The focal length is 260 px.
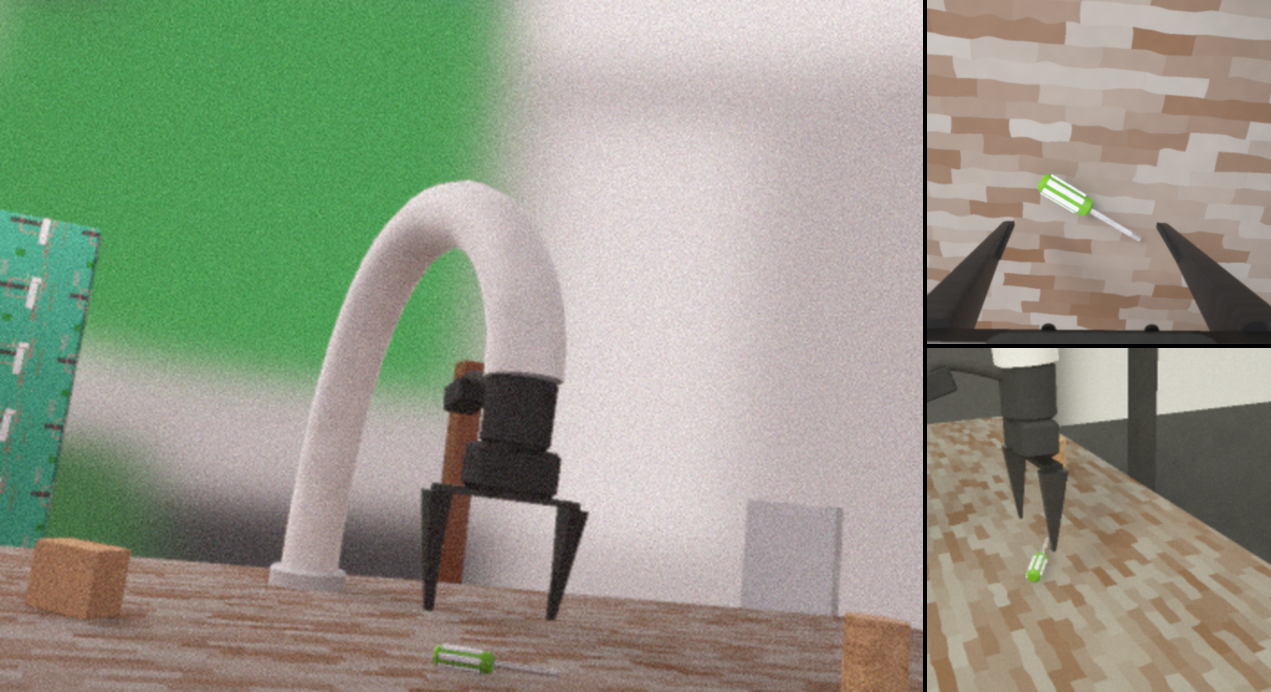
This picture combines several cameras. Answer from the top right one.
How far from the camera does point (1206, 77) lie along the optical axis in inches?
8.00

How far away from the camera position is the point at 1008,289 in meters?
0.244

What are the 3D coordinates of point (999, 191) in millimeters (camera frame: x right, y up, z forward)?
(-87, -17, 215)

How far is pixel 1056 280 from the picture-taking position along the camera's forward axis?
245 millimetres

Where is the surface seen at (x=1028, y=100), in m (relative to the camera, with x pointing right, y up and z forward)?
(-0.056, 0.056, 0.196)

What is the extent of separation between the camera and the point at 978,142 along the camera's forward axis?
0.661ft

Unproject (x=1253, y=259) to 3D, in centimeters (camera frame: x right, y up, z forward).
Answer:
(14.1, -8.1, 25.4)

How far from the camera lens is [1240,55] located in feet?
0.659

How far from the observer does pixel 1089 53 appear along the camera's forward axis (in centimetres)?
19.0

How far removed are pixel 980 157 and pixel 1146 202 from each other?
0.480 ft

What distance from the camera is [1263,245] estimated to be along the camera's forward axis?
0.250 m

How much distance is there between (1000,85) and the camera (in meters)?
0.191

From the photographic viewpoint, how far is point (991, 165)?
0.208 m
